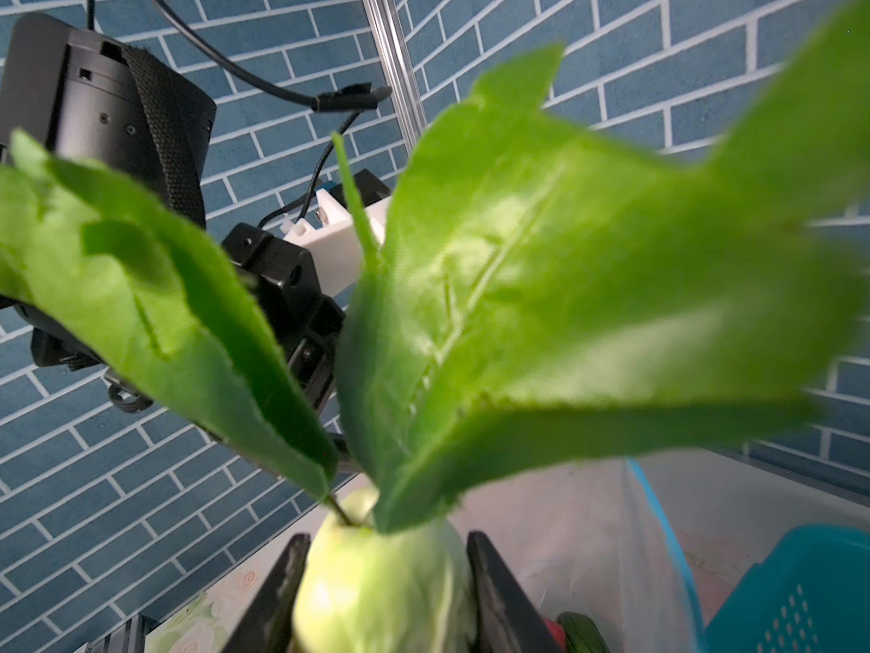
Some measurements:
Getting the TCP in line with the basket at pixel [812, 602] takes 0.303 m to the right and 0.180 m down.
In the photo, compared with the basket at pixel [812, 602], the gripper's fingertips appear higher.
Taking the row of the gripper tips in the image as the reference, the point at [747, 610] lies below it.
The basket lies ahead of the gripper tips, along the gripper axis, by 0.088 m.
